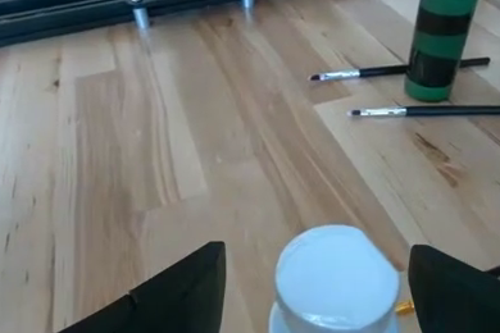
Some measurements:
Q1. How far apart are the jaw tips and the small white-capped bottle at x=335, y=313?
A1. 1.0 inches

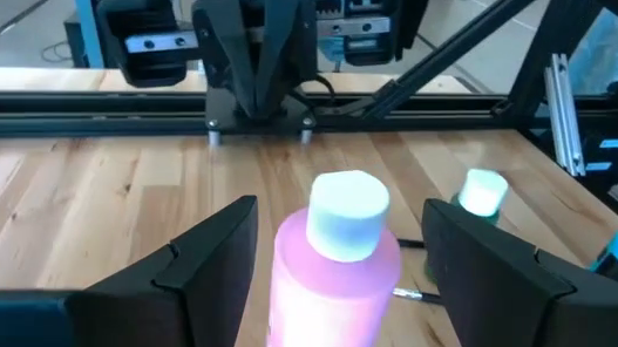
Q2. How far apart are the jaw tips and the large pink paint bottle at x=330, y=264?
A2. 1.1 inches

